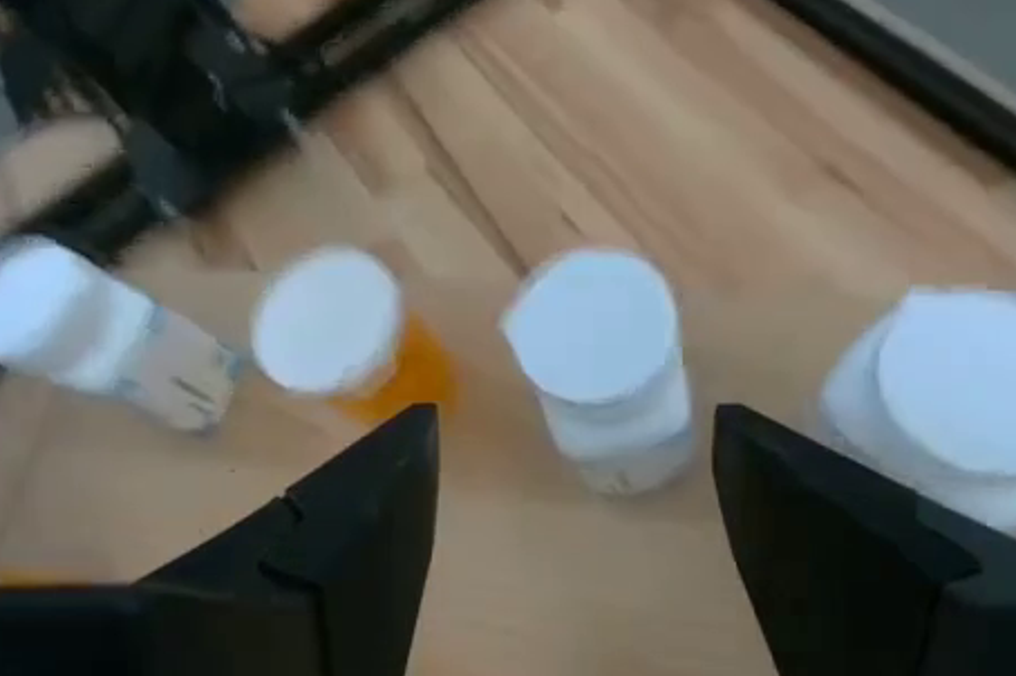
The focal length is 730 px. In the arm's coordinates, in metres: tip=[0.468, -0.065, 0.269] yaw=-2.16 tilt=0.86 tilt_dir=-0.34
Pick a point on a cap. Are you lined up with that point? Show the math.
Cap: pixel (330, 305)
Spot straight below the gripper: (664, 550)
Offset right in the picture ≈ -0.084 m
Offset up in the picture ≈ 0.061 m
Picture right, in the arm's axes = (cos(yaw), sin(yaw)) = (cos(-2.16), sin(-2.16)) = (-0.556, -0.831)
Picture up, in the arm's axes = (-sin(yaw), cos(yaw)) = (0.831, -0.556)
Move = offset right × picture right + offset up × picture up = -0.084 × (-0.556, -0.831) + 0.061 × (0.831, -0.556) = (0.097, 0.036) m
Target = tip + move = (0.468, -0.065) + (0.097, 0.036) = (0.565, -0.029) m
Length of the move = √(0.097² + 0.036²) = 0.103 m
Lined up (within 0.02 m)? 0.103 ≥ 0.02, so no
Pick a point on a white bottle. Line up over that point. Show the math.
White bottle: pixel (45, 314)
Spot straight below the gripper: (664, 550)
Offset right in the picture ≈ -0.168 m
Offset up in the picture ≈ 0.059 m
Picture right, in the arm's axes = (cos(yaw), sin(yaw)) = (cos(-2.16), sin(-2.16)) = (-0.556, -0.831)
Picture up, in the arm's axes = (-sin(yaw), cos(yaw)) = (0.831, -0.556)
Move = offset right × picture right + offset up × picture up = -0.168 × (-0.556, -0.831) + 0.059 × (0.831, -0.556) = (0.142, 0.107) m
Target = tip + move = (0.468, -0.065) + (0.142, 0.107) = (0.610, 0.042) m
Length of the move = √(0.142² + 0.107²) = 0.178 m
Lined up to begin with (within 0.02 m)? 0.178 ≥ 0.02, so no
